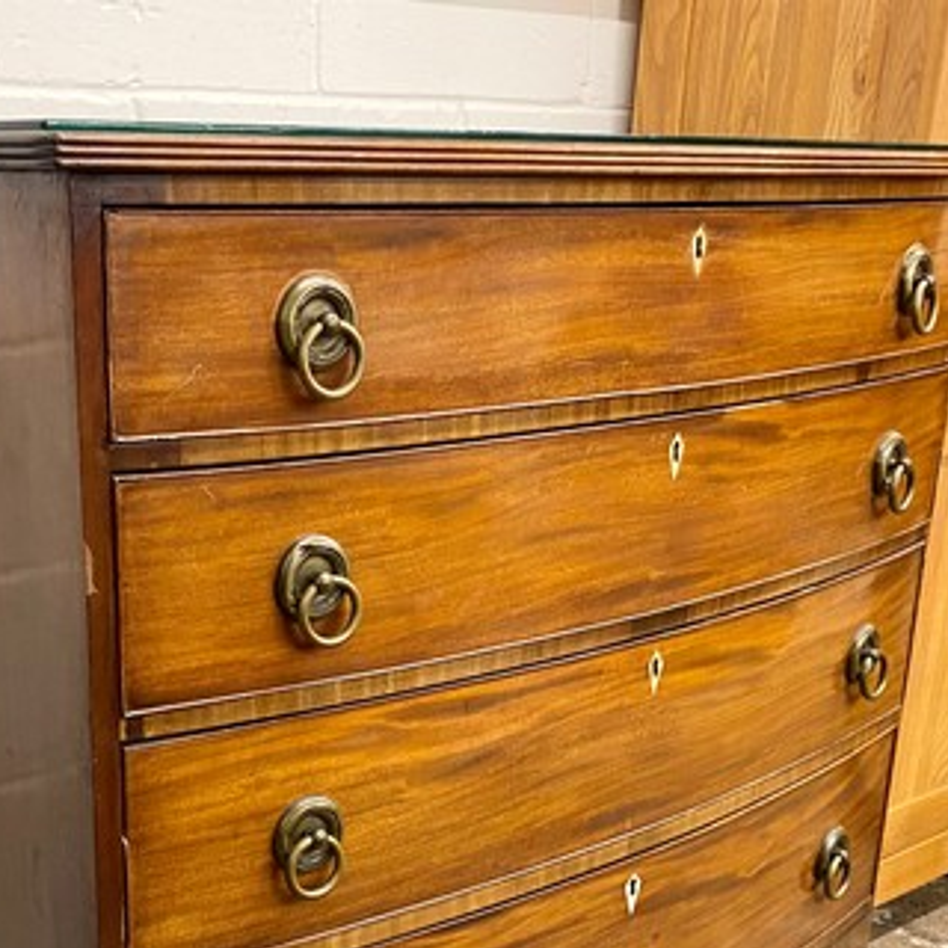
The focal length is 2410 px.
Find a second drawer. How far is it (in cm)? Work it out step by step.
Pixel: (502, 546)
Opposite edges: (122, 623), (934, 457)
Size in pixels = √((934 − 122)² + (623 − 457)²) = 829 px
Physical size ≈ 74.3 cm
Depth = focal length × physical size ÷ size in pixels = 2410 × 74.3 ÷ 829 = 216.0 cm
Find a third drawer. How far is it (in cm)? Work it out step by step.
Pixel: (487, 777)
Opposite edges: (131, 890), (908, 641)
Size in pixels = √((908 − 131)² + (890 − 641)²) = 816 px
Physical size ≈ 75.3 cm
Depth = focal length × physical size ÷ size in pixels = 2410 × 75.3 ÷ 816 = 222.4 cm
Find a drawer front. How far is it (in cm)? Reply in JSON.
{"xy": [505, 303], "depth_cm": 208.3}
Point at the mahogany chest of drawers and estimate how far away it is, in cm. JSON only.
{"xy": [336, 650], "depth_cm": 207.2}
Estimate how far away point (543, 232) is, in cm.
208.9
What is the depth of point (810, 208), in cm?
232.7
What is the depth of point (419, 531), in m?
2.09
